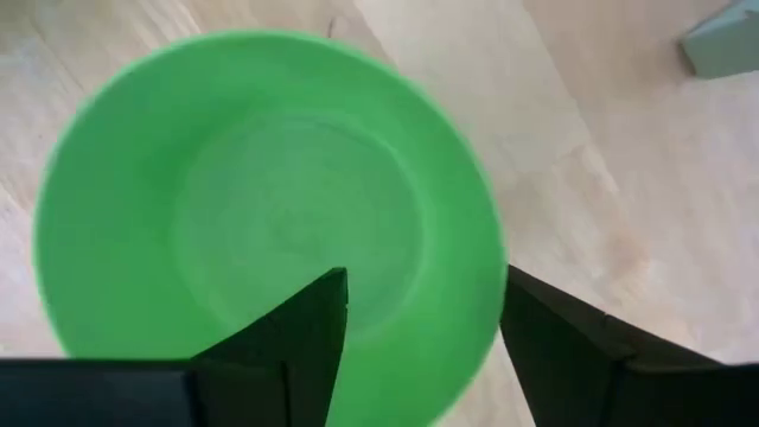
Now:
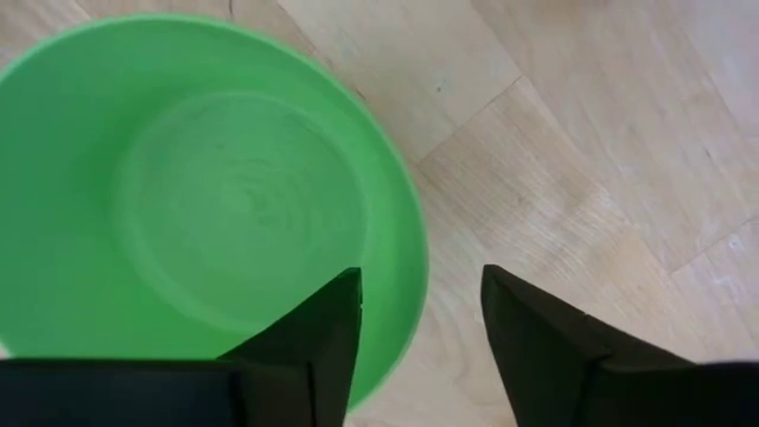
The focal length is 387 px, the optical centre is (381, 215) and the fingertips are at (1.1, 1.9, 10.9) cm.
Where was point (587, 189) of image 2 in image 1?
[637, 257]
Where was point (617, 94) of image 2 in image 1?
[679, 173]
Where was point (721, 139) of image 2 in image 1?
out of view
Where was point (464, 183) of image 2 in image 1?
[519, 233]
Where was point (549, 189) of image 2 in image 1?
[600, 251]
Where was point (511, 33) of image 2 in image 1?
[589, 101]
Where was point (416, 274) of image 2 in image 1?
[476, 321]
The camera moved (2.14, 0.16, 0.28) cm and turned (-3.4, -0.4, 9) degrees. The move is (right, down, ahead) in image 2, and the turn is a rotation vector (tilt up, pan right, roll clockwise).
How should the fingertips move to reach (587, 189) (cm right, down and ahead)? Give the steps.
Same point in image 1: (637, 257)
Lens distortion: small
Corrected for the turn = (637, 257) rotated by (3.4, 0.4, -9) degrees = (642, 193)
Shift in x = 642 − 587 = 55 px
Pixels from centre = 642 − 381 = 261 px
Depth = (focal length × move right − pixels from centre × move ahead) ÷ shift = (387 × 2.14 − 261 × 0.28) ÷ 55 = (828.18 − 73.08) ÷ 55 = 755.1 ÷ 55 = 13.7 cm
Right of the camera = (x − centre x) × depth ÷ focal length = (587 − 381) × 13.7 ÷ 387 = 7.3 cm
Down from the camera = (y − centre y) × depth ÷ focal length = (189 − 215) × 13.7 ÷ 387 = -0.9 cm
From the fingertips = (right, down, depth) − fingertips = (7.3, -0.9, 13.7) − (1.1, 1.9, 10.9) = (6.2, -2.8, 2.8) cm
Between the fingers? no
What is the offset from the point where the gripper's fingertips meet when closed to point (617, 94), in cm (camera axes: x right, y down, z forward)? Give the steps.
Same point in image 1: (679, 173)
Lens distortion: small
Corrected for the turn = (679, 173) rotated by (3.4, 0.4, -9) degrees = (675, 102)
Shift in x = 675 − 617 = 58 px
Pixels from centre = 675 − 381 = 294 px
Depth = (focal length × move right − pixels from centre × move ahead) ÷ shift = (387 × 2.14 − 294 × 0.28) ÷ 58 = (828.18 − 82.32) ÷ 58 = 745.86 ÷ 58 = 12.9 cm
Right of the camera = (x − centre x) × depth ÷ focal length = (617 − 381) × 12.9 ÷ 387 = 7.9 cm
Down from the camera = (y − centre y) × depth ÷ focal length = (94 − 215) × 12.9 ÷ 387 = -4.0 cm
From the fingertips = (right, down, depth) − fingertips = (7.9, -4.0, 12.9) − (1.1, 1.9, 10.9) = (6.8, -5.9, 2.0) cm
Between the fingers? no
